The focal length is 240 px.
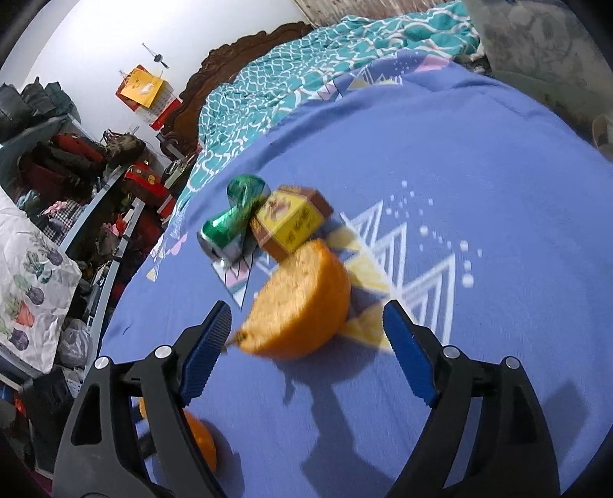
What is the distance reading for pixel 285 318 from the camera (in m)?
0.111

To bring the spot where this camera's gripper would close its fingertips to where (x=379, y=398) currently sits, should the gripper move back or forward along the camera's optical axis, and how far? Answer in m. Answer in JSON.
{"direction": "back", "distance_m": 0.020}

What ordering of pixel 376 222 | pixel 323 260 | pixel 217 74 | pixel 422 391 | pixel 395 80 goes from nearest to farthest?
pixel 422 391
pixel 323 260
pixel 376 222
pixel 395 80
pixel 217 74

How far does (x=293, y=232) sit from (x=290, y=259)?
1.00 inches

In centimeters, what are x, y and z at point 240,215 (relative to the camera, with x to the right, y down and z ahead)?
(-6.8, -3.2, 23.7)

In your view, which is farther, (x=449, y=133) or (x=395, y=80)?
(x=395, y=80)

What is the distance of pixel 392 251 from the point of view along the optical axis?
0.161m

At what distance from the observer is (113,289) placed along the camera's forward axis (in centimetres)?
105.3

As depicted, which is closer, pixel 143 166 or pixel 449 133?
pixel 449 133

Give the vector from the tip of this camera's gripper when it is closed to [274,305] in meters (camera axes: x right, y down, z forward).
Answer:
(-0.019, -0.004, -0.001)

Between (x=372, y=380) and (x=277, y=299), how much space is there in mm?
74

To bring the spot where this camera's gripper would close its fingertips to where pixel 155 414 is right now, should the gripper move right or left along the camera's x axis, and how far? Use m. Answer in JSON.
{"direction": "left", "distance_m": 0.042}

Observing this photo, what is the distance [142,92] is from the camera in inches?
55.18

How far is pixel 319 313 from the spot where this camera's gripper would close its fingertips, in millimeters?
19

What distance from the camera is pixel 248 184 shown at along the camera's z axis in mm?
260

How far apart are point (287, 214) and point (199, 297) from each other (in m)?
0.185

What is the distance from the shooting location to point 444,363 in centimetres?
6.4

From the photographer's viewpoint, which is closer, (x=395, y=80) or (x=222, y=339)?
(x=222, y=339)

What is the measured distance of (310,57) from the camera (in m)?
1.232

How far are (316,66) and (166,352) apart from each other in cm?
118.7

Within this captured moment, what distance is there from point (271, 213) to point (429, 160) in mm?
152

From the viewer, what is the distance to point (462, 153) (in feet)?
0.545

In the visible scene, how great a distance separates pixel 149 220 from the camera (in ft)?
5.799

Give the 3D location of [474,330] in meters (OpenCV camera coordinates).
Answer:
(0.092, 0.046, 0.099)

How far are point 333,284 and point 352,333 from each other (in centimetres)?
4.8

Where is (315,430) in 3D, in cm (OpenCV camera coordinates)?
(0.6, 11.5, 11.5)

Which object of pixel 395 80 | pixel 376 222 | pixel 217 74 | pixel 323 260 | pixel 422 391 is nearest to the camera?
pixel 422 391
